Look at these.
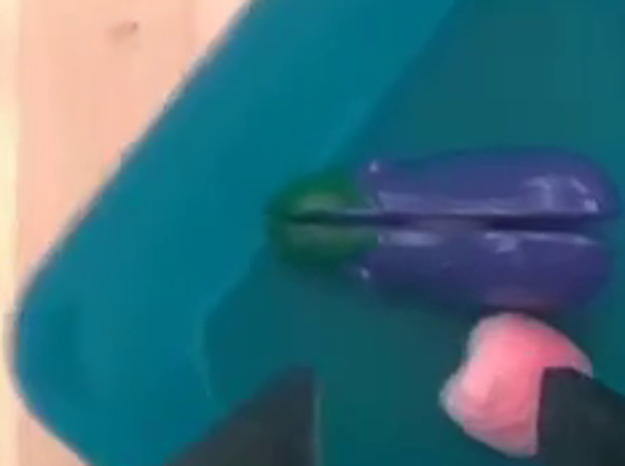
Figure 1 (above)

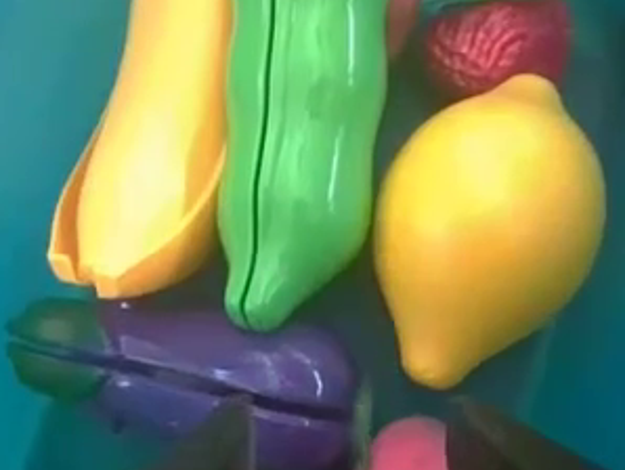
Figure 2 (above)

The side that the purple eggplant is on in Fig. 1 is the right.
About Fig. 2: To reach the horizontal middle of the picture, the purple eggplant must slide right.
